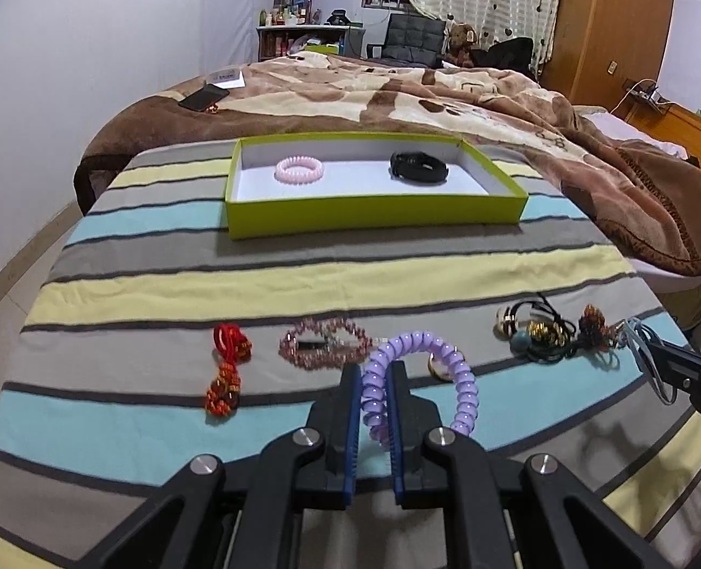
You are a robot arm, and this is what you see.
hey which is further back, point [209, 104] or point [527, 455]

Point [209, 104]

Report the point-to-point distance between point [227, 457] and point [527, 455]. No need to be exact. Spell it out.

One hundred fifty-two millimetres

What depth would a depth sensor at the camera report for point [448, 284]? No need to be exact. Spell it out.

Two hundred thirty-one millimetres

How far does point [489, 404] lie from the point of view of this shot? No need to be exact. Spell it out.

One hundred sixty-five millimetres

How far from the camera would you say point [330, 75] is? No need to be exact. Spell it out.

Nine hundred seventy-six millimetres

Find the distance between point [484, 366] and the camera. No need to be exact. Spell it out.

One hundred eighty-four millimetres

